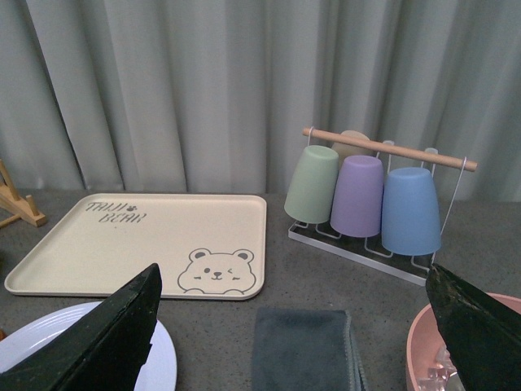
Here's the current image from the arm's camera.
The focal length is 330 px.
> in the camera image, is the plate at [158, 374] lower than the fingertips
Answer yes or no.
yes
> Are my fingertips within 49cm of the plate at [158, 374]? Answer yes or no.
yes
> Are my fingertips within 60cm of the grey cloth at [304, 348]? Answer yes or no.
yes
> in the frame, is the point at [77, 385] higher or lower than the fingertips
lower
